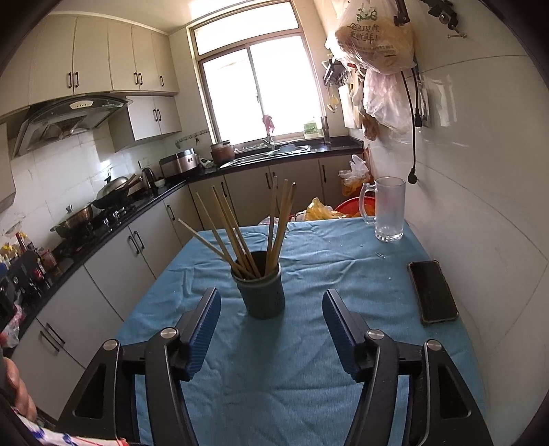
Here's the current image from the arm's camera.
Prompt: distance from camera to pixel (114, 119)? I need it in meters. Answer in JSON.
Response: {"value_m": 1.21}

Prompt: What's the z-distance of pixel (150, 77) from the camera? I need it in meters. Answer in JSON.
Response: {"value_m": 1.23}

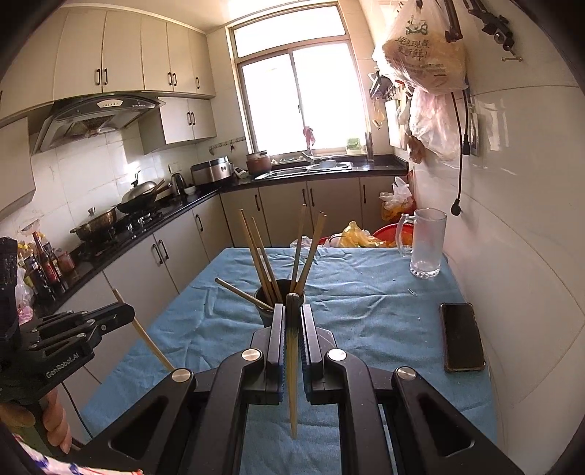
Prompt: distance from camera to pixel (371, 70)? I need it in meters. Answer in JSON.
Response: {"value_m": 1.33}

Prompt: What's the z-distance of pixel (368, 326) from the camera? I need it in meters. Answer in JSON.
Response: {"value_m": 0.38}

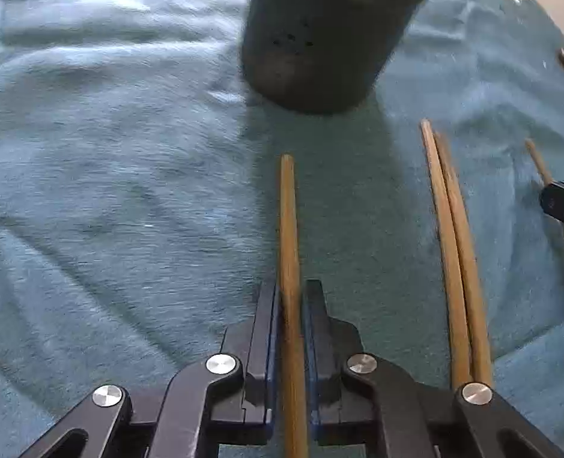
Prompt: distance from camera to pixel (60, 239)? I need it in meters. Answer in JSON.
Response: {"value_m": 0.13}

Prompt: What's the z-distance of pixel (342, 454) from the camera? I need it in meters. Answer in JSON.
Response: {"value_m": 0.12}

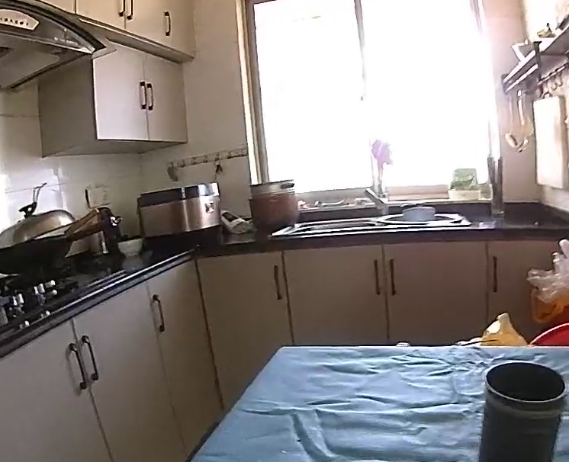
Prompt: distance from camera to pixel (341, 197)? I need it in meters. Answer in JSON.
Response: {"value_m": 2.30}

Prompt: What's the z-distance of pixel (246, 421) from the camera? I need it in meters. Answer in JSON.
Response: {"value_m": 0.53}

